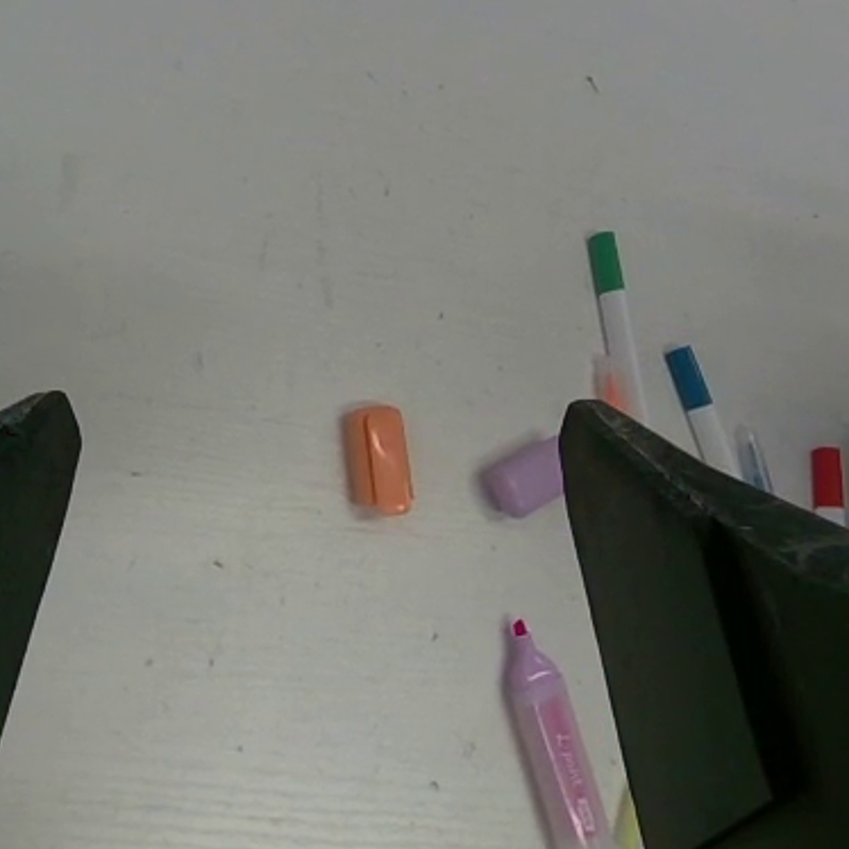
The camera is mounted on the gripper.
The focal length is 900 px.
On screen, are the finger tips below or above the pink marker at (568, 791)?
The finger tips appear above the pink marker at (568, 791) in the image.
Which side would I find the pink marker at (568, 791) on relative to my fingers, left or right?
Should be right.
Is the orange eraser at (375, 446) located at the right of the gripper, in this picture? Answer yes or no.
yes
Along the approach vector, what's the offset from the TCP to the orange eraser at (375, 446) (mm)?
About 109 mm along the axis.
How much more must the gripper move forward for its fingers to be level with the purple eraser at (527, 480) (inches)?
Approx. 4.1 in.
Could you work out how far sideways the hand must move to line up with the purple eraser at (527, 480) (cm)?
Estimate: 8.2 cm right.
